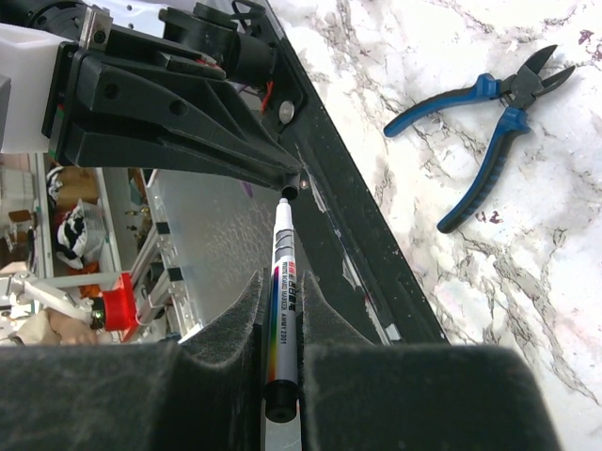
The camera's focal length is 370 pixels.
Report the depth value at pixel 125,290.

0.97 m

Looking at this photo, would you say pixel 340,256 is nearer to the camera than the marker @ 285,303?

no

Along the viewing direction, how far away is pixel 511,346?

0.29 m

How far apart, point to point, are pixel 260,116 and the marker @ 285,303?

0.46 m

